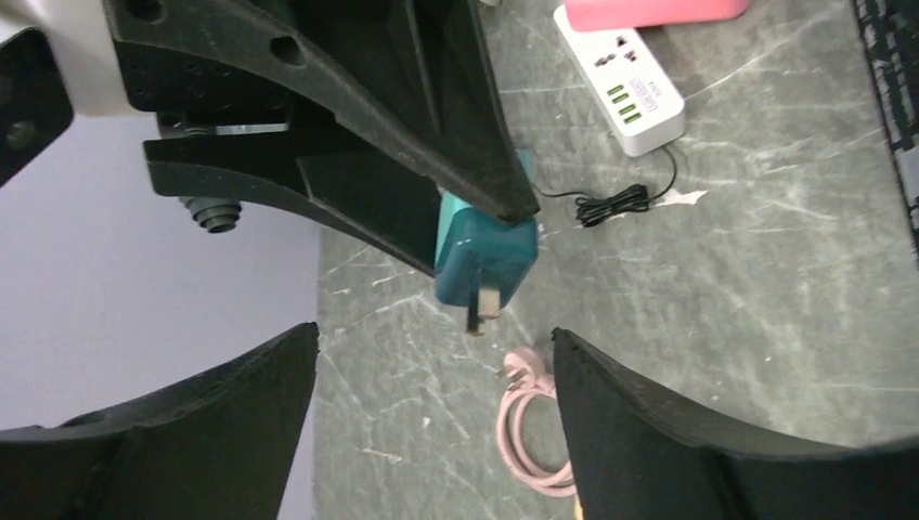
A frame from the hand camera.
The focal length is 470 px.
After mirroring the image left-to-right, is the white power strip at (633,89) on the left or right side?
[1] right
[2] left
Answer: 2
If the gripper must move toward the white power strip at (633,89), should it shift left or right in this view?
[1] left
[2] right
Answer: 2
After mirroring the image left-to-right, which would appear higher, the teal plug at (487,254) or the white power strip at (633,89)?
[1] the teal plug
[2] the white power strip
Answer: 2
